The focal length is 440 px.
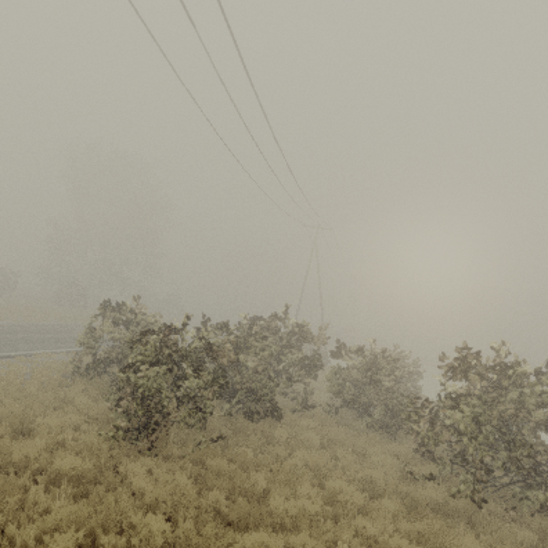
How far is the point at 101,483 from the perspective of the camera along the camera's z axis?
24.5 feet

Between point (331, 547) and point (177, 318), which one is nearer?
point (331, 547)

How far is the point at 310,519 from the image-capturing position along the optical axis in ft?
26.1

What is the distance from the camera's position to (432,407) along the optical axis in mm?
11917

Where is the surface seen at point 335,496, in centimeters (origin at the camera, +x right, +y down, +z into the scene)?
(120, 450, 871)

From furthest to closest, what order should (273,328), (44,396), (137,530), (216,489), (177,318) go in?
(177,318) → (273,328) → (44,396) → (216,489) → (137,530)

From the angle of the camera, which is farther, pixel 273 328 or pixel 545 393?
pixel 273 328

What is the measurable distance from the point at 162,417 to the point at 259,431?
2.41 meters

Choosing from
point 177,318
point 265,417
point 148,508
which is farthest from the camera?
point 177,318

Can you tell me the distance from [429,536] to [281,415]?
5445 millimetres

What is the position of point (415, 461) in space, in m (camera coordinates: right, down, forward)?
(3.89, 5.30, 12.45)

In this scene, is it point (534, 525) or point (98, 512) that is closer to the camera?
point (98, 512)

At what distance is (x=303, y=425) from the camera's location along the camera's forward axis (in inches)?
491

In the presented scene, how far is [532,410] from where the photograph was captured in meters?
10.3

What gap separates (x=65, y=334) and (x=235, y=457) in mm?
17309

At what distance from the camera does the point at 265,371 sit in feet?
42.1

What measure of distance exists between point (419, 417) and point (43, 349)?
49.4 ft
